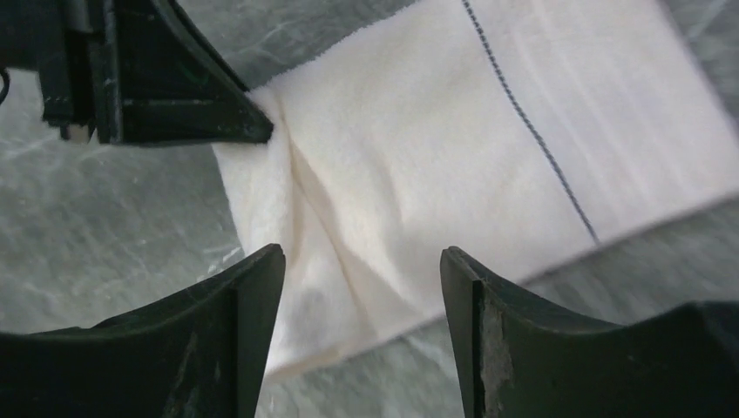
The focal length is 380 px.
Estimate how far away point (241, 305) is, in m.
0.103
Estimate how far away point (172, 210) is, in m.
0.267
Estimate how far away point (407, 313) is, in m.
0.208
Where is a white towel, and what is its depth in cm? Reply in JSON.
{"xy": [506, 128], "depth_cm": 18.9}
